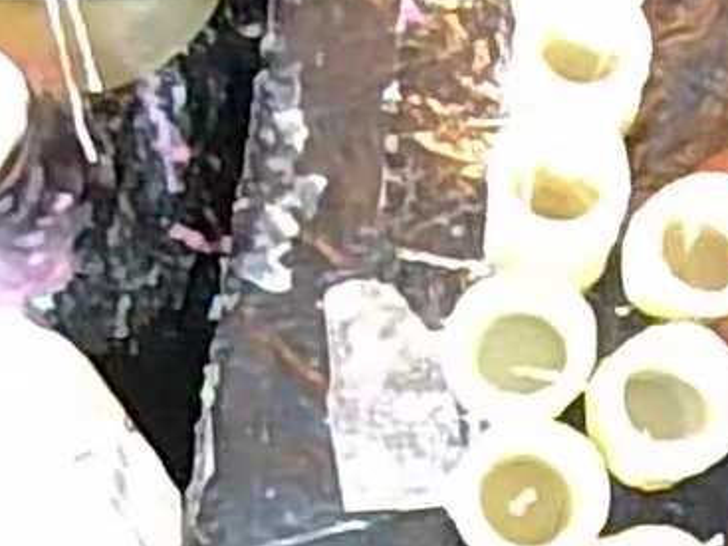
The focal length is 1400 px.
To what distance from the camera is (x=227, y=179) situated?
687 mm

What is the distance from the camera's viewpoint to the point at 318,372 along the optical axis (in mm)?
617

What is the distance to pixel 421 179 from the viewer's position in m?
0.630

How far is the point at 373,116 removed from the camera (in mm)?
640

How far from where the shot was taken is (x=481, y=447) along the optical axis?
0.510 meters

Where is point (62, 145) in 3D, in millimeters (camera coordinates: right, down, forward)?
(-114, -50, 571)

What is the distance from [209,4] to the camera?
658 mm

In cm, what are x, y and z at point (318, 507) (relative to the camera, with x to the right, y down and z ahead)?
(-1.7, 9.8, 60.8)

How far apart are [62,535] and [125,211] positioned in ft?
0.466

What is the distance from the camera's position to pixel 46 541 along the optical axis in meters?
0.614

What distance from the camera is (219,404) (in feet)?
2.045

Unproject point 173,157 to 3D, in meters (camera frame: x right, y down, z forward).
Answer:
(-0.084, -0.053, 0.663)

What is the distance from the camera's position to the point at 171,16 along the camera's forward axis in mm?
647
